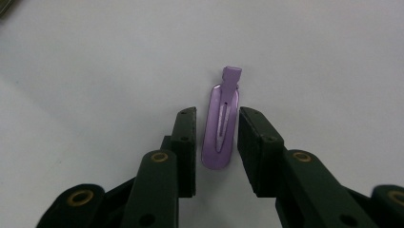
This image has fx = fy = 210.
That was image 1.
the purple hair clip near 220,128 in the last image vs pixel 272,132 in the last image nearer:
pixel 272,132 in the last image
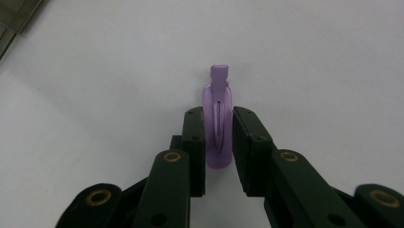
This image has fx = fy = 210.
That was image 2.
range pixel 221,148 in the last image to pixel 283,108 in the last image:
1.8 in
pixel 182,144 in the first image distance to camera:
2.8 in
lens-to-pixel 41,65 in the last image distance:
4.8 in
